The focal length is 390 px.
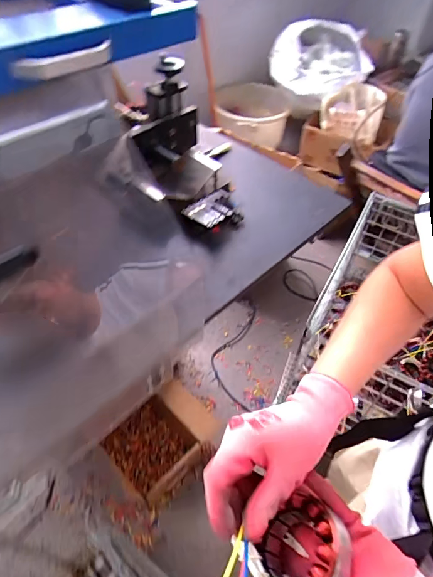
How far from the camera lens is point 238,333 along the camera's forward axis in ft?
5.03

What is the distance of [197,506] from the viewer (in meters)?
1.16

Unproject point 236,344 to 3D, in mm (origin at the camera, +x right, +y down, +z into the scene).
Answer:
(77, 216, 1511)

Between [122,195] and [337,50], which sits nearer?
[122,195]

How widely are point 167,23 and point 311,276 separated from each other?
1.19 m

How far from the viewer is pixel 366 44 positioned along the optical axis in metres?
1.58

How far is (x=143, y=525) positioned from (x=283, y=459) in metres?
0.99

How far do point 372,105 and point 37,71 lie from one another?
144.4 cm

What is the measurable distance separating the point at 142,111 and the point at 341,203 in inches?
20.07

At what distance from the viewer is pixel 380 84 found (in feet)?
5.35

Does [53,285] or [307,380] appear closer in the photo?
[307,380]

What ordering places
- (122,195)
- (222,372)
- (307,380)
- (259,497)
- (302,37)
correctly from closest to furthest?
1. (259,497)
2. (307,380)
3. (122,195)
4. (222,372)
5. (302,37)

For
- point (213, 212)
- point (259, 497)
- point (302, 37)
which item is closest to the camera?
point (259, 497)

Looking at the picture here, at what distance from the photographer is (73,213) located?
769 mm

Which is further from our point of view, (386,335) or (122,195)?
(122,195)

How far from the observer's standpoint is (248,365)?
1448 millimetres

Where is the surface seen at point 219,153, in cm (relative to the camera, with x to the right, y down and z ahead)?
(0.8, -33.1, 95.5)

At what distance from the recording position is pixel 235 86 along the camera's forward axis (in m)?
1.84

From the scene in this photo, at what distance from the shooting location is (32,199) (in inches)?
28.17

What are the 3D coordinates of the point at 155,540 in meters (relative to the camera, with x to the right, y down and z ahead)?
(-0.168, 0.691, 1.064)

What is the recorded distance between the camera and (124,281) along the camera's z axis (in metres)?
0.80

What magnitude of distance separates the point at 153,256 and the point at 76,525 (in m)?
0.79

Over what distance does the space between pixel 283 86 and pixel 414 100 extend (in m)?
0.59
